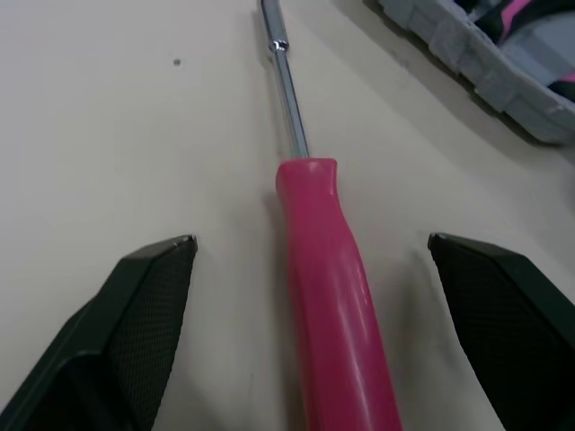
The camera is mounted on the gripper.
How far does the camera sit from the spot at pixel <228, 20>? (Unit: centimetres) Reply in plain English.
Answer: The depth is 14.9cm.
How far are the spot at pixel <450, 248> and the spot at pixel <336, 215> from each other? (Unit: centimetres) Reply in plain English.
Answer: It's about 3.0cm.
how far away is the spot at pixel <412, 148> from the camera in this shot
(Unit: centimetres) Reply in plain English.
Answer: Estimated at 12.6cm.
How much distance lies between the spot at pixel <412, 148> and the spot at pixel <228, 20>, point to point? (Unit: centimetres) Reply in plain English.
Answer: Roughly 9.4cm.
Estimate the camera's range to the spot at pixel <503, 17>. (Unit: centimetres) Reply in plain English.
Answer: Its depth is about 13.4cm.
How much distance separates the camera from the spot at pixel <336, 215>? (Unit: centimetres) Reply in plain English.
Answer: Its depth is about 9.3cm.
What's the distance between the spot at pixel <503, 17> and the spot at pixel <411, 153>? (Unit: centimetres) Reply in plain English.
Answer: I get 6.7cm.
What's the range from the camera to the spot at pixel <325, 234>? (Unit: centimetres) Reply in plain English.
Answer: About 8.9cm from the camera.
